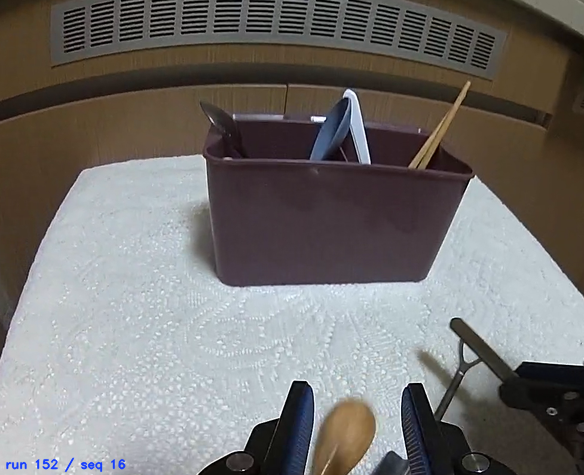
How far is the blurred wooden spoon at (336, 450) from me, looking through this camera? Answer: ~17.5 cm
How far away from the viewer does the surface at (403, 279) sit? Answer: ~29.4 cm
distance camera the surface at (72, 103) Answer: ~38.9 cm
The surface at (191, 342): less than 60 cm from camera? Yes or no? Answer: Yes
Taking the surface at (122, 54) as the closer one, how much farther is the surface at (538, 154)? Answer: ~16.6 cm
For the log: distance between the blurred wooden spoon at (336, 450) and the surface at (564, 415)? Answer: ~12.2 cm
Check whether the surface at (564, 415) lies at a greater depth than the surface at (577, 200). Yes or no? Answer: No
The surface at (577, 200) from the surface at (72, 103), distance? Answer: ~91.2 cm
